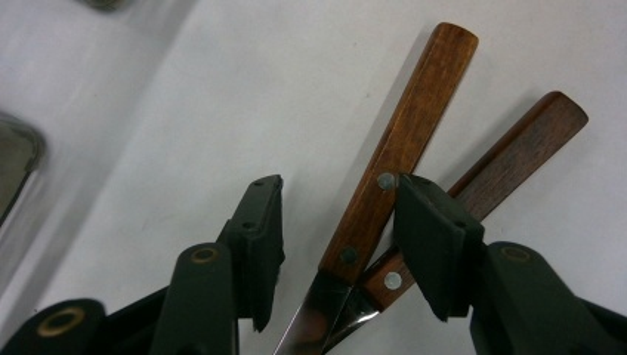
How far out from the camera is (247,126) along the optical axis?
120 millimetres

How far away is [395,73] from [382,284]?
7.7 centimetres

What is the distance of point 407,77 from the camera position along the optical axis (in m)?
0.120

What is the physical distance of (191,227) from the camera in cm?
11.8

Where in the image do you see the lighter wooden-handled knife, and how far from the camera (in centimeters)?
(400, 139), 10.9 centimeters

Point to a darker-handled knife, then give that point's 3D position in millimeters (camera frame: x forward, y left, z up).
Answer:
(518, 159), at (108, -70, 6)

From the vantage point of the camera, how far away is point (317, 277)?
10.8 centimetres

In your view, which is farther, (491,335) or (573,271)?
(573,271)

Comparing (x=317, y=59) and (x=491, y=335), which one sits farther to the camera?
(x=317, y=59)

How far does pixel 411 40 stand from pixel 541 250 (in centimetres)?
9.1

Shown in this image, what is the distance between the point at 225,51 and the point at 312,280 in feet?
0.302

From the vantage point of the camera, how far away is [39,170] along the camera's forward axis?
120mm

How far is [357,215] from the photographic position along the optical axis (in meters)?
0.108

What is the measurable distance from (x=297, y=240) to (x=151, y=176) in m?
0.060

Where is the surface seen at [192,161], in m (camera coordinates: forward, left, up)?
(0.120, 0.045, 0.006)

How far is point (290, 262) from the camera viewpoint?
4.61 inches

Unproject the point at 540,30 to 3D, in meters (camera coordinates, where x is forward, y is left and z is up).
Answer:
(0.121, -0.086, 0.056)

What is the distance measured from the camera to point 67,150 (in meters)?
0.121
